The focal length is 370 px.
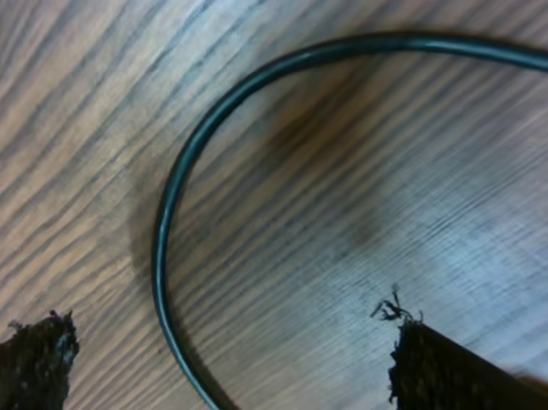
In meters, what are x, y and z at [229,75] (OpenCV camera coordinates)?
(-0.013, -0.036, 0.102)

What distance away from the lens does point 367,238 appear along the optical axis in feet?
0.386

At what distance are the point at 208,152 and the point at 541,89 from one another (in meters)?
0.088

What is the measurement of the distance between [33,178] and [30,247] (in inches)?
1.12

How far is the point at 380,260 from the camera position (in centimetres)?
12.0

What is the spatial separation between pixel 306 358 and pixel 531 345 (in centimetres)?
7.3

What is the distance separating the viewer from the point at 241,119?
107mm

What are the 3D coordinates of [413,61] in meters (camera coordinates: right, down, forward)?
(0.035, -0.037, 0.098)

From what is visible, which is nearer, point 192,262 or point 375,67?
point 375,67

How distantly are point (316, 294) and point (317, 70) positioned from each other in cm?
7.1

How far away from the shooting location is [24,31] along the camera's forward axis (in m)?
0.101

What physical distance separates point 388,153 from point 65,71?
0.097m

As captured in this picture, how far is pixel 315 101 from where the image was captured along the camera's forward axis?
4.07 inches

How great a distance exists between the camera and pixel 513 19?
9.3cm

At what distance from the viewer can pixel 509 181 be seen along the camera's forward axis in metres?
0.108

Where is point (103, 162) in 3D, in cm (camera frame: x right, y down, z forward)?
(-5.5, -1.4, 11.5)

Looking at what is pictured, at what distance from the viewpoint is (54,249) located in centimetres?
12.9

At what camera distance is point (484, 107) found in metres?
0.101

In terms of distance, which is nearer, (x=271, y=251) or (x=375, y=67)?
(x=375, y=67)

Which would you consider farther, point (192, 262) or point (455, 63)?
point (192, 262)

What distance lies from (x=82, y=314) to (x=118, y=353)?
22mm
